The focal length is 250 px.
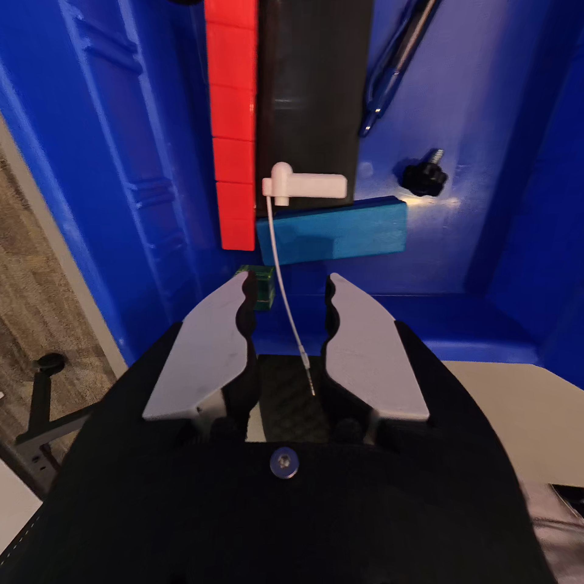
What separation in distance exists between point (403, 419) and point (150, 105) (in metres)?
0.144

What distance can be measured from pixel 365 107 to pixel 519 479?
1.314 feet

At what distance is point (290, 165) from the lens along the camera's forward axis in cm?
14.8

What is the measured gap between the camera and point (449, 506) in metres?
0.044

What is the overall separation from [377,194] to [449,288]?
0.284ft

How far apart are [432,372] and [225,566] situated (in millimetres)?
67

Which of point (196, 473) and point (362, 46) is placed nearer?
point (196, 473)

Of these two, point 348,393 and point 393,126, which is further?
point 393,126

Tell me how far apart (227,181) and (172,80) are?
46 millimetres

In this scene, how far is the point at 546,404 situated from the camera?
0.219 meters

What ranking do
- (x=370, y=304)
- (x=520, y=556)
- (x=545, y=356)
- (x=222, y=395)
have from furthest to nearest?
(x=545, y=356)
(x=370, y=304)
(x=222, y=395)
(x=520, y=556)

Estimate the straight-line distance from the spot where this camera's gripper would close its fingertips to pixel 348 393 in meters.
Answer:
0.087

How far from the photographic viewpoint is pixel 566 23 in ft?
0.365

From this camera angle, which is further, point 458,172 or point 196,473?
point 458,172

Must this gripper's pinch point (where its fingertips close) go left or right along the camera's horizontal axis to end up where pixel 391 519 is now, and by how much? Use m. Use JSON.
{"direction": "right", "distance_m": 0.018}

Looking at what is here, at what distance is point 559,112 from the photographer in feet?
0.402

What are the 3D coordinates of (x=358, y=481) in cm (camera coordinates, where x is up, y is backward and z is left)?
(-3.6, -4.7, -1.3)

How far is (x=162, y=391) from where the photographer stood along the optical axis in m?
0.067

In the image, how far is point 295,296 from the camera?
0.624ft

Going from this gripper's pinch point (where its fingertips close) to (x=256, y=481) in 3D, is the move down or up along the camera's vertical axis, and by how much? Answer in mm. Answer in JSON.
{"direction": "down", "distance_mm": 45}

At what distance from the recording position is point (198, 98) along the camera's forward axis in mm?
130

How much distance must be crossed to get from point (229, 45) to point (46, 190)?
9.3 cm

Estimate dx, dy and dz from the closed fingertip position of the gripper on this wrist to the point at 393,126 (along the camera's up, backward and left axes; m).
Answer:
(0.083, 0.008, -0.057)

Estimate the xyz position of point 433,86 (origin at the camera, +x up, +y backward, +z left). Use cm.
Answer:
(10.6, -12.6, -7.3)

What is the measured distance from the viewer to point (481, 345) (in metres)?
0.141

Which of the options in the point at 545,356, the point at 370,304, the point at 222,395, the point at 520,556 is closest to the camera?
the point at 520,556

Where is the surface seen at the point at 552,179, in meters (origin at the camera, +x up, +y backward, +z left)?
(0.058, -0.127, -0.135)
